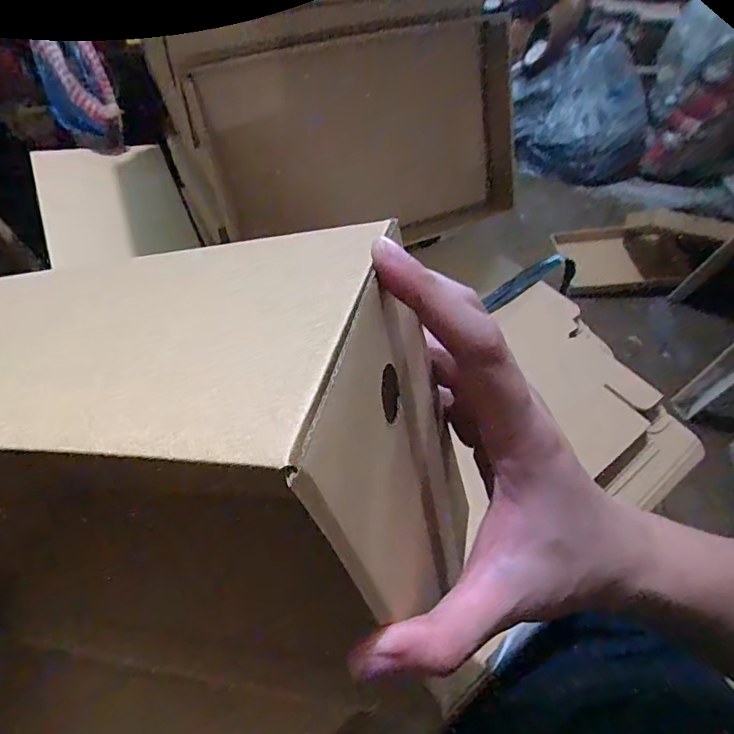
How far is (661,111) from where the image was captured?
1.449m

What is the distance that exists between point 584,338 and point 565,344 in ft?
0.063

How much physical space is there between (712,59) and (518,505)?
156.3 centimetres

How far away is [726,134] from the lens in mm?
1425

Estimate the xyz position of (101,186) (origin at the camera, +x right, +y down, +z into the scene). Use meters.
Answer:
(-0.434, -0.295, 0.845)

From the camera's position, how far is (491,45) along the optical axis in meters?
0.578

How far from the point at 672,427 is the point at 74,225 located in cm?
84.2

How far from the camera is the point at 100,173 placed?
2.809 ft

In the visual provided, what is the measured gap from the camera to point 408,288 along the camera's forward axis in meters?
0.173

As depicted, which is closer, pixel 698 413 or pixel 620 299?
pixel 698 413

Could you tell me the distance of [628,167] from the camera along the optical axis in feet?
5.198

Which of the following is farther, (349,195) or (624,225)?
(624,225)

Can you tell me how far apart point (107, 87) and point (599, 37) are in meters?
1.295

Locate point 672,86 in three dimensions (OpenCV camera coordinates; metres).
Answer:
(0.817, -0.751, 1.381)

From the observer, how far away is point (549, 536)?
0.653 feet

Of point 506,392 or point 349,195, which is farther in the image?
point 349,195

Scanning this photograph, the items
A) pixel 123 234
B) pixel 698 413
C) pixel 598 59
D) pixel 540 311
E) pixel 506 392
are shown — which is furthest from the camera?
pixel 598 59

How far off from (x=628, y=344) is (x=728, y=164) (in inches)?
22.73

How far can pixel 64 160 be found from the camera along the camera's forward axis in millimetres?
850

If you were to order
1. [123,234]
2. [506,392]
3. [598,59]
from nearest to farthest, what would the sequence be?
1. [506,392]
2. [123,234]
3. [598,59]

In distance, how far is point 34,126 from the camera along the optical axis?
3.242ft

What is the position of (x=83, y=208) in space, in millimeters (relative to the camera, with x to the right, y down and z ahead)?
(-444, -249, 810)

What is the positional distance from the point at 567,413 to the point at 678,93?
51.02 inches
